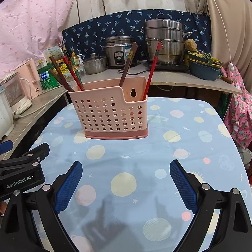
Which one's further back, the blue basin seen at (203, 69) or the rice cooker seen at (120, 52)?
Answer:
rice cooker
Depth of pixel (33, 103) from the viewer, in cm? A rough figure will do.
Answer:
51
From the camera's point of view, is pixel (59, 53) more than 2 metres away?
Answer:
No
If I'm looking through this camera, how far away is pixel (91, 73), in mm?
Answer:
813
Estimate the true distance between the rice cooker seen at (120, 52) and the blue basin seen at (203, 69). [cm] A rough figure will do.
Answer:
56
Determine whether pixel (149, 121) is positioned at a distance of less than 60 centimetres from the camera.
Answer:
Yes
